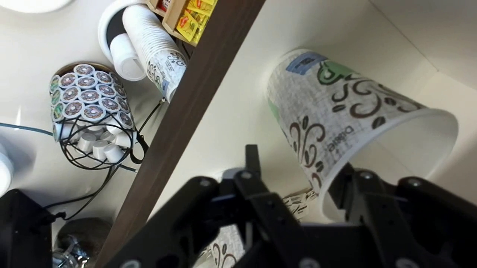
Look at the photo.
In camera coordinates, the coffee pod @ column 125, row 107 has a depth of seventy-one centimetres.
